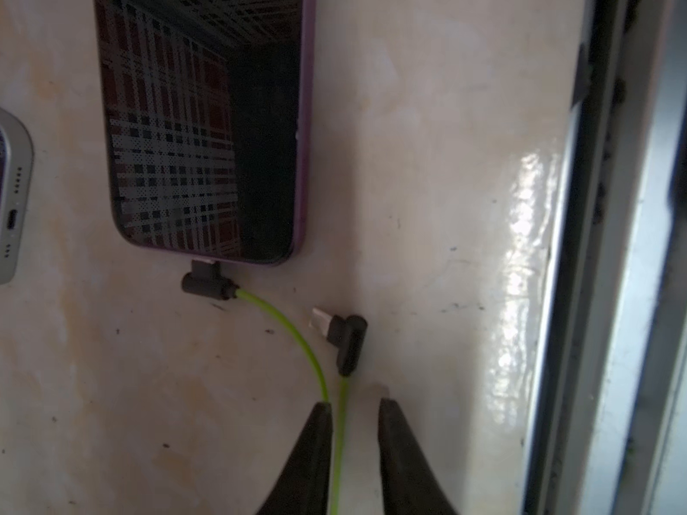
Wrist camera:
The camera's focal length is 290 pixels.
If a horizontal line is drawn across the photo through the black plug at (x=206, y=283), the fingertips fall below it.
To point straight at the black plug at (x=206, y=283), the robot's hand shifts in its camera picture up.
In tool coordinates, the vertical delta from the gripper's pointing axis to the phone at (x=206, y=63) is 9.6 cm up.
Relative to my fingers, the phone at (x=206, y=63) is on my left.
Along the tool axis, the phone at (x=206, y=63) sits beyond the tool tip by 4.3 cm.
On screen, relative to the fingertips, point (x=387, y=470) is lower.
